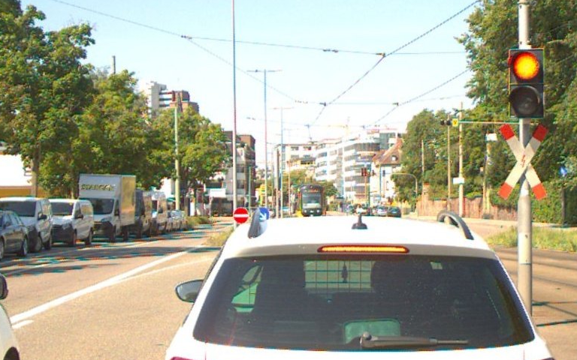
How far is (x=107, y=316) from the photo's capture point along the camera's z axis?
55.2 feet

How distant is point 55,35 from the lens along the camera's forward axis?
186 feet

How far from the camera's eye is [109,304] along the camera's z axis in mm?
18957

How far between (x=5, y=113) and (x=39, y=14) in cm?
1044

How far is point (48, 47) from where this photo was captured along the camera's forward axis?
185ft

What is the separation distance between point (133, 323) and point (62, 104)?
4097cm

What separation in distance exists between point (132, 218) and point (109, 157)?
3.82 meters

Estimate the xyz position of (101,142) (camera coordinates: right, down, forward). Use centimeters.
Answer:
(-984, -189, 6449)

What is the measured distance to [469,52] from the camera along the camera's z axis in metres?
63.4

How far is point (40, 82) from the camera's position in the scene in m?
55.4

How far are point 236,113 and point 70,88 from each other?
1018 cm

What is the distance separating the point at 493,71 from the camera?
5881cm

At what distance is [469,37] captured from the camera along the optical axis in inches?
2476

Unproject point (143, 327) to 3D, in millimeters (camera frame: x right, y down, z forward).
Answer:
(-1821, 1768, 15331)

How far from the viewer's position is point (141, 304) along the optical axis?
18.9 metres

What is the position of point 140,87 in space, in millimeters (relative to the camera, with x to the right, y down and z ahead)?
(-8999, -5352, 74333)
